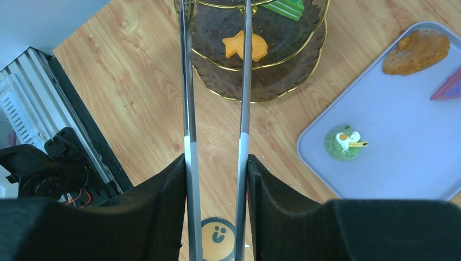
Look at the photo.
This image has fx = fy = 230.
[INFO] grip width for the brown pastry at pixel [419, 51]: 0.059 meters.
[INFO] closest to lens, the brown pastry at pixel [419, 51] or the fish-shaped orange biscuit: The fish-shaped orange biscuit.
